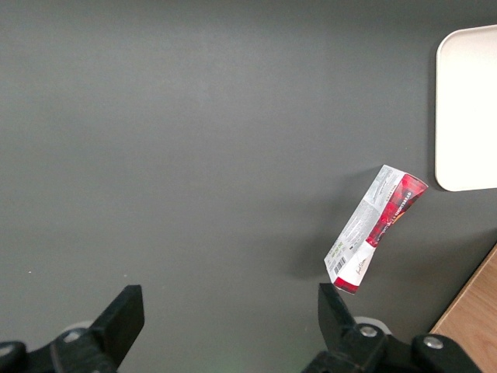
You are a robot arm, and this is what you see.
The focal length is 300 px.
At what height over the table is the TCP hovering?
approximately 40.8 cm
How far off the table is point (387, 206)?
approximately 10.2 cm
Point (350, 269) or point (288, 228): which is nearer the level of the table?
point (288, 228)
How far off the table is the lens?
approximately 55.6 cm
